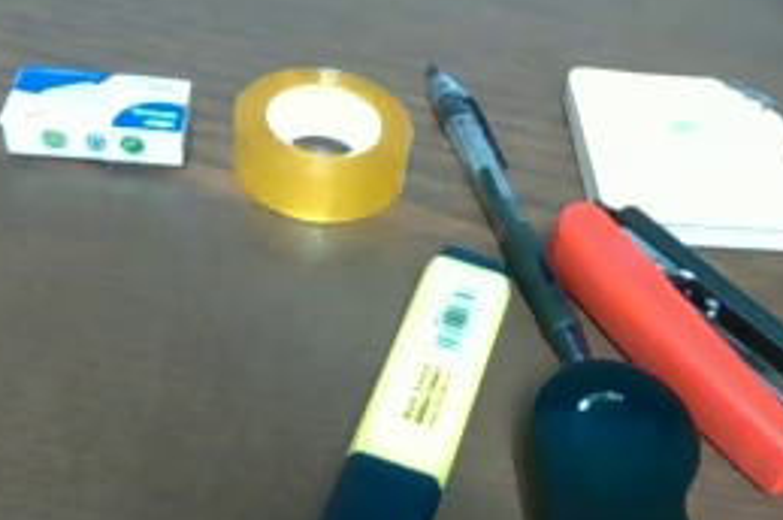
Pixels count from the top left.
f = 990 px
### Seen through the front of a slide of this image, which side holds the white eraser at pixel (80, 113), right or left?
left

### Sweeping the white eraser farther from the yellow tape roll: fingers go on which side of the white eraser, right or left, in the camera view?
right

